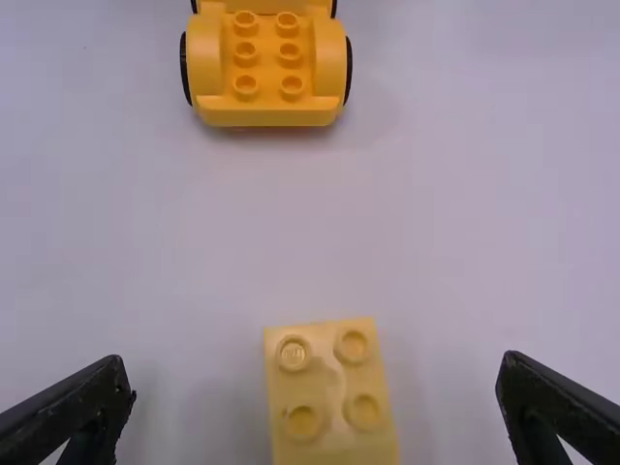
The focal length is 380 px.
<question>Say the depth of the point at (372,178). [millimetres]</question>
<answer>It's about 149 millimetres away.</answer>
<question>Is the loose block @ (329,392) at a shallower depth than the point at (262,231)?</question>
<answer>Yes.</answer>
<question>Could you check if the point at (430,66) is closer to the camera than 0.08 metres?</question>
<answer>No.</answer>
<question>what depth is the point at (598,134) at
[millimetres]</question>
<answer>That's 171 millimetres.</answer>
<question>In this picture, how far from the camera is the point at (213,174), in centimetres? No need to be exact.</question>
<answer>Somewhere near 14 centimetres.</answer>
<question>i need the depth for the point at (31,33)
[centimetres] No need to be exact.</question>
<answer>That's 16 centimetres.</answer>
